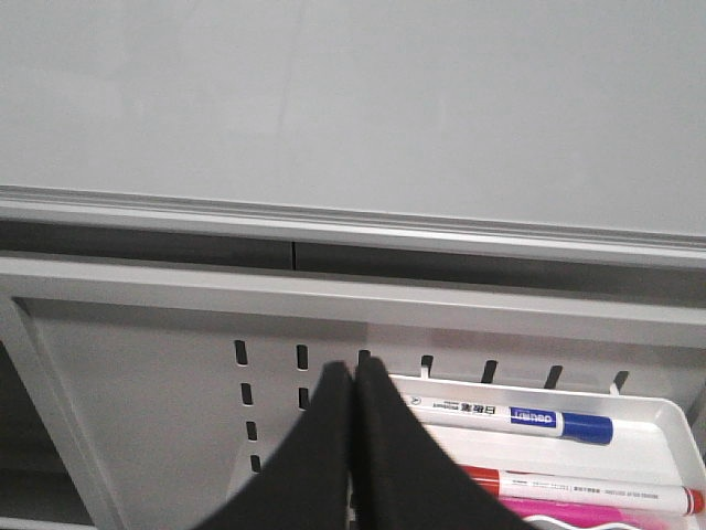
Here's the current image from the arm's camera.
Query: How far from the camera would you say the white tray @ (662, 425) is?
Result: 0.340 m.
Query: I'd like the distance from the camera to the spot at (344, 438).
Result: 0.083 m.
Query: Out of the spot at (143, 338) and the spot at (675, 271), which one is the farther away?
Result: The spot at (143, 338).
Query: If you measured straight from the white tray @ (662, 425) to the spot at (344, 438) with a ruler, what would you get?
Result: 0.330 m.
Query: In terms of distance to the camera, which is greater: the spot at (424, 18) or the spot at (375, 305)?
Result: The spot at (375, 305).
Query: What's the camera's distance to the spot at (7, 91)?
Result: 0.262 m.
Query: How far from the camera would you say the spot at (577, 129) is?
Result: 0.250 m.
